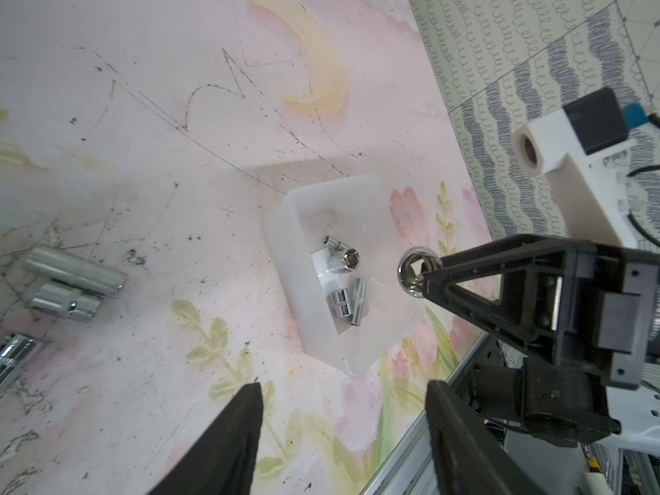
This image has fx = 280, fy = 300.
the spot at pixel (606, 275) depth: 13.9 cm
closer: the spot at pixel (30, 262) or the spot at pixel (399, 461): the spot at pixel (30, 262)
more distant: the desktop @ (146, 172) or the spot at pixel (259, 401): the desktop @ (146, 172)
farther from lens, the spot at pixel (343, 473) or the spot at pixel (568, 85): the spot at pixel (568, 85)
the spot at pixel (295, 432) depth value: 25.3 cm
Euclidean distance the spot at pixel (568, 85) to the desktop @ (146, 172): 65.2 cm
